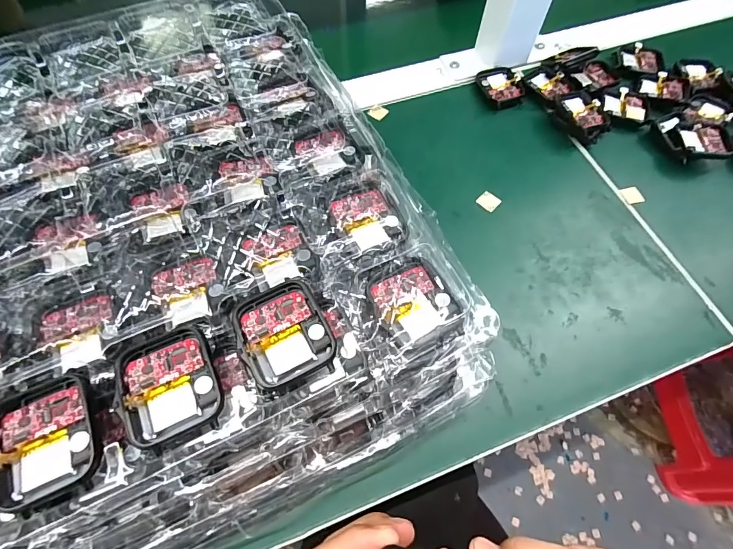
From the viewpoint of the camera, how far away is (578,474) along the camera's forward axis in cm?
86.8

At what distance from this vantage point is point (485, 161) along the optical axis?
13.23 inches

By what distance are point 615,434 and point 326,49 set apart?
3.560 ft

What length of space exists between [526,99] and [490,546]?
0.354 meters

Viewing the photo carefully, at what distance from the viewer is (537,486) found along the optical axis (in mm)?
855

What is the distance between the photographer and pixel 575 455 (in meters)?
0.888

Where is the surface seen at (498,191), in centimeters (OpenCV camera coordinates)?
(10.9, -6.8, 31.8)

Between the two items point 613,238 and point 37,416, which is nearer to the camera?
point 37,416

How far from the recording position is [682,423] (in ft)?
2.676

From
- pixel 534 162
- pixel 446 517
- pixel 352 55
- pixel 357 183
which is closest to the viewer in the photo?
pixel 357 183

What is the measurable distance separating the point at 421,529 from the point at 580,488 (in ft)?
2.544

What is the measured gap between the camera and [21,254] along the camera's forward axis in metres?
0.188

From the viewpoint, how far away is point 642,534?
32.50 inches

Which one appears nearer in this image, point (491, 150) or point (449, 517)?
point (449, 517)

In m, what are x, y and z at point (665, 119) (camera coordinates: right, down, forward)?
(0.267, -0.138, 0.343)

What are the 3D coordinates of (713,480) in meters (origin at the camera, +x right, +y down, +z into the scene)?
(0.708, 0.421, 0.785)

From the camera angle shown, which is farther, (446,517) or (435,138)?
(435,138)

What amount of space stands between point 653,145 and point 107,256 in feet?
1.395

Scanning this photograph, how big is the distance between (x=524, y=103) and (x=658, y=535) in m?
0.987

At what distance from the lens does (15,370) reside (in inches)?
6.60

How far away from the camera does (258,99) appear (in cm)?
23.7

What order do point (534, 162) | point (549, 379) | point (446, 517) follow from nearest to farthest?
point (549, 379) < point (446, 517) < point (534, 162)

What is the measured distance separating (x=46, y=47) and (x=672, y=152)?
48.0cm
